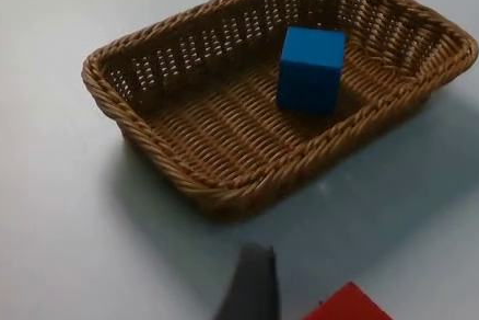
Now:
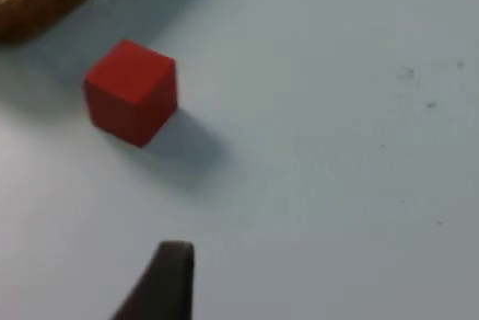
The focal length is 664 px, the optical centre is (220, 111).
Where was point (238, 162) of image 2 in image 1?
out of view
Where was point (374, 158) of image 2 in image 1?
out of view
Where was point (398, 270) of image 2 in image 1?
out of view
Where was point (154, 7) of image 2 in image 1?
[381, 218]
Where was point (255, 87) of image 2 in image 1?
out of view
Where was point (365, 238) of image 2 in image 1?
out of view
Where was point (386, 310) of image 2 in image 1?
out of view
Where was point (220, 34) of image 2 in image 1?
[457, 282]
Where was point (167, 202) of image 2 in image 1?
out of view
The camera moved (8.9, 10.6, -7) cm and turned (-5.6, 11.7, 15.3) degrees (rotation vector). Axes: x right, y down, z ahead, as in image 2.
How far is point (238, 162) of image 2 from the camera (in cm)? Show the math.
Match in image 1: out of view, so can't triangulate
Estimated depth ~ 49.4 cm
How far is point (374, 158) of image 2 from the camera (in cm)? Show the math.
Match in image 1: out of view, so can't triangulate
Estimated depth ~ 49.6 cm
